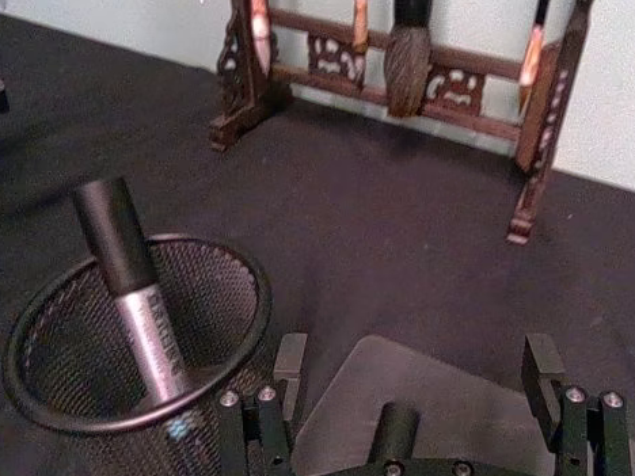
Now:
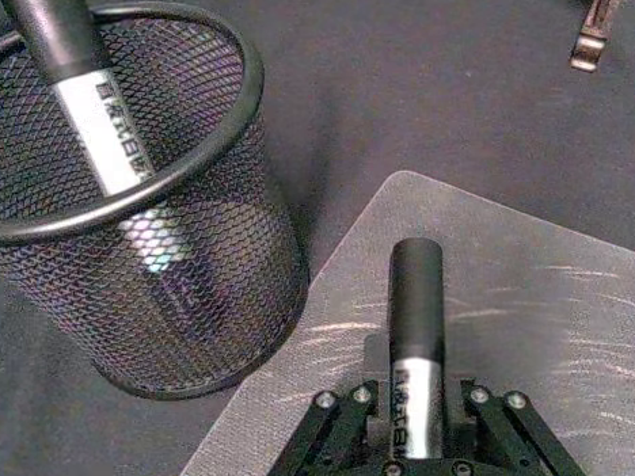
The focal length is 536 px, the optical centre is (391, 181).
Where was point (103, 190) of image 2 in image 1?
[143, 375]
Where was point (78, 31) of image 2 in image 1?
[138, 261]
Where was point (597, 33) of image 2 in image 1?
[526, 215]
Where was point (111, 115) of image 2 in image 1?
[155, 318]
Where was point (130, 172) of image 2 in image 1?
[166, 361]
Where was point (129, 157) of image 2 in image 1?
[165, 349]
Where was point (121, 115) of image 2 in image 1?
[162, 317]
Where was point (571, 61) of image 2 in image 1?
[508, 236]
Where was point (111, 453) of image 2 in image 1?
out of view
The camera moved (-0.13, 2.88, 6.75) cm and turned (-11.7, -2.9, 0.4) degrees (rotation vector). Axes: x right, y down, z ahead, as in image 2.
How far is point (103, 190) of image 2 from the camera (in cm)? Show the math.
In image 1: (143, 375)
Lens distortion: small
Without the rotation = (143, 375) rotated by (11.7, 2.9, -0.4) degrees = (187, 257)
Parallax in x = 187 − 103 = 84 px
Pixels from centre = 187 − 391 = -204 px
Depth = (focal length × move right − pixels from centre × move ahead) ÷ parallax = (536 × (-0.13) − (-204) × 6.75) ÷ 84 = (-69.68 − (-1377)) ÷ 84 = 1307.32 ÷ 84 = 15.6 cm
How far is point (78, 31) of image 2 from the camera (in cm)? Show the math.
In image 1: (138, 261)
Lens distortion: small
Without the rotation = (138, 261) rotated by (11.7, 2.9, -0.4) degrees = (173, 152)
Parallax in y = 152 − 31 = 121 px
Pixels from centre = 152 − 181 = -29 px
Depth = (focal length × move down − pixels from centre × move ahead) ÷ parallax = (536 × 2.88 − (-29) × 6.75) ÷ 121 = (1543.68 − (-195.75)) ÷ 121 = 1739.43 ÷ 121 = 14.4 cm
